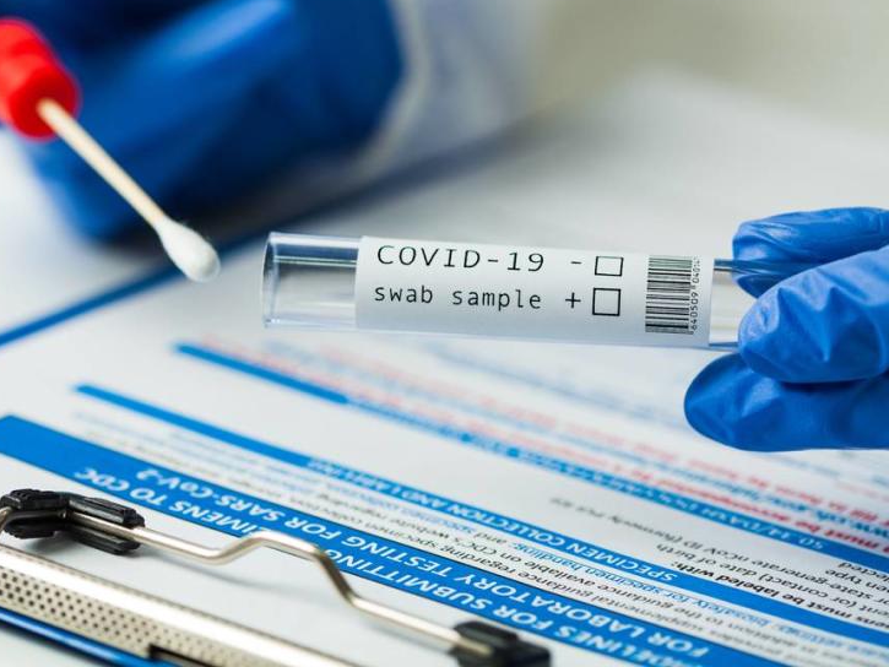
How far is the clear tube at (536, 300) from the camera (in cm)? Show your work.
Opposite edges: (261, 276), (750, 307)
True size ≈ 6.6 cm
Size in pixels = √((750 - 261)² + (307 - 276)²) = 490 px
Focal length ≈ 3270 px
Depth = focal length × true size / size in pixels = 3270 × 6.6 / 490 = 44.0 cm
